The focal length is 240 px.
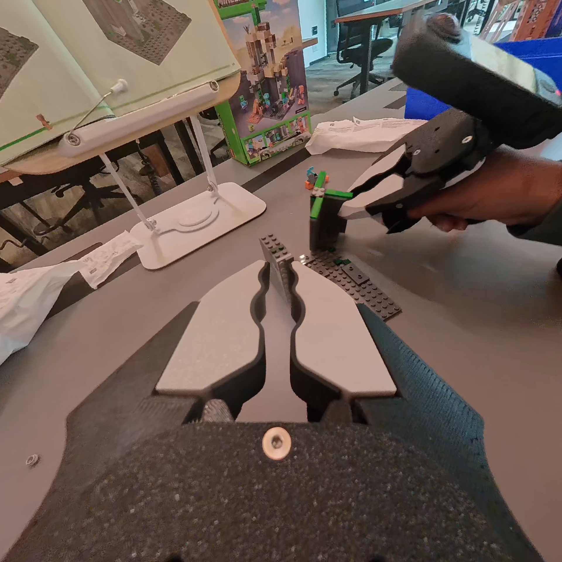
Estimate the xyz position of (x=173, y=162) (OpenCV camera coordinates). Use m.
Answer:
(-0.819, -0.903, 1.794)

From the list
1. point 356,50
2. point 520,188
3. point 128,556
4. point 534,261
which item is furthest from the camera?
point 356,50

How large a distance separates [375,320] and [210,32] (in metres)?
0.446

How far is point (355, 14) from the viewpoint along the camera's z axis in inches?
95.61

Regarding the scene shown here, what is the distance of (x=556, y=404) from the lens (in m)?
0.174

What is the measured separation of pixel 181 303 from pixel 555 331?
0.383 meters

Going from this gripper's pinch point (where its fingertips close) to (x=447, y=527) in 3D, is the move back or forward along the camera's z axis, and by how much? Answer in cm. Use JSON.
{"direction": "back", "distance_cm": 10.5}

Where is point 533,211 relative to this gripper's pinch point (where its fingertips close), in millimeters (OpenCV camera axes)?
(208, -48, 49)

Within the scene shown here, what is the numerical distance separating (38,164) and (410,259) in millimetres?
428

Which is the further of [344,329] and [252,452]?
[344,329]

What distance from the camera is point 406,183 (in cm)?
21.6

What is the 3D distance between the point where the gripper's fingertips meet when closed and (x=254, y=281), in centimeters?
3.9

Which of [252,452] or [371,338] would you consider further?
[371,338]

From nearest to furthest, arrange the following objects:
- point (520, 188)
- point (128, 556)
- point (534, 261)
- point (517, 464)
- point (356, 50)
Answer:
point (128, 556), point (517, 464), point (520, 188), point (534, 261), point (356, 50)

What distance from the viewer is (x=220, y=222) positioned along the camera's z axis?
1.329 ft

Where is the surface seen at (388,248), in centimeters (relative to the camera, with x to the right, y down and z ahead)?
(13.9, -4.3, 30.6)

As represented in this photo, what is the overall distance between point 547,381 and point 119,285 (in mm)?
482

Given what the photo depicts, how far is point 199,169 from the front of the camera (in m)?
1.943

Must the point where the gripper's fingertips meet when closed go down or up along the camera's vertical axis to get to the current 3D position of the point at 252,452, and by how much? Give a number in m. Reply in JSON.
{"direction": "down", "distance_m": 0.044}

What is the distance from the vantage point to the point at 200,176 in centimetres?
56.3

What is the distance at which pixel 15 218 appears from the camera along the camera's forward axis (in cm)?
168.1

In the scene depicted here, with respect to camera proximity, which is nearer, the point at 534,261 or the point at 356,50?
the point at 534,261

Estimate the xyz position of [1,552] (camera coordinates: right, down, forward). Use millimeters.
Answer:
(-205, 199, 173)

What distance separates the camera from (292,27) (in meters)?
0.453

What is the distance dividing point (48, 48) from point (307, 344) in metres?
0.376

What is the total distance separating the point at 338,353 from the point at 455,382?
185 mm

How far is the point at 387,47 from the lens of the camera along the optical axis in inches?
110.44
